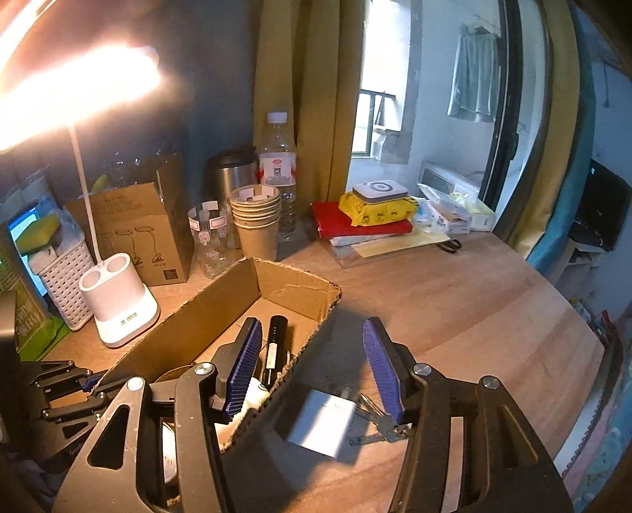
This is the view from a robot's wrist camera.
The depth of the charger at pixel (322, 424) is 7 inches.
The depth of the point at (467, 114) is 49 inches.
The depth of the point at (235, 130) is 14 inches.
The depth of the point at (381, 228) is 17 inches.
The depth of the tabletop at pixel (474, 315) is 12 inches.
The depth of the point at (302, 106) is 14 inches.
